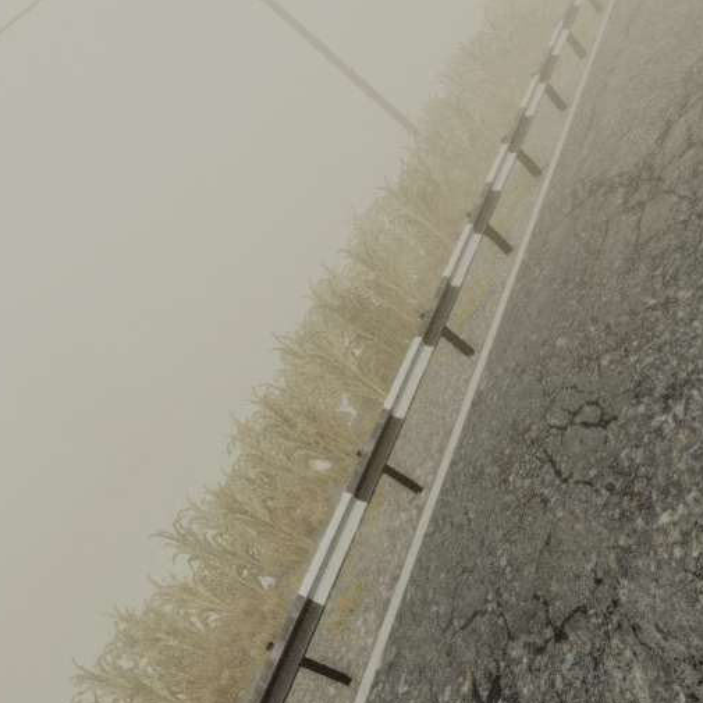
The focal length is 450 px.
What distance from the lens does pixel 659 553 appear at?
2440 millimetres

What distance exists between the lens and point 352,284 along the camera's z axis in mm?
12368

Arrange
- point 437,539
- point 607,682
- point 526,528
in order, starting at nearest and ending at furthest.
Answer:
point 607,682 < point 526,528 < point 437,539

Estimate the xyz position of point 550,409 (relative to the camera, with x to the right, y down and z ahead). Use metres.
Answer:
(1.77, 0.53, 3.88)

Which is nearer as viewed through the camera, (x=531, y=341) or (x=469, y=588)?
(x=469, y=588)

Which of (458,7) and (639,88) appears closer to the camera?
(639,88)

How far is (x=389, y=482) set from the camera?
580cm

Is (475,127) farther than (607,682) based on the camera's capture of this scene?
Yes

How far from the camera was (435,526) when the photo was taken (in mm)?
4267

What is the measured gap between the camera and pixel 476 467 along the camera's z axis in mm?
4272

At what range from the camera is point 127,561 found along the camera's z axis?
24.4 metres

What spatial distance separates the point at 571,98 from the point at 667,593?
931 centimetres

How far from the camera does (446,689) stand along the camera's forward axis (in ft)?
9.99

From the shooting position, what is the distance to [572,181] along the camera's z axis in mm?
6263

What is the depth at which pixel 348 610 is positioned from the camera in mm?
4816

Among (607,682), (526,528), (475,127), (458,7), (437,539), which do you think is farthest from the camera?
(458,7)

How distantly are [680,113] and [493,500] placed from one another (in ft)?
15.6

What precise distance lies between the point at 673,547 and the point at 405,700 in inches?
90.4
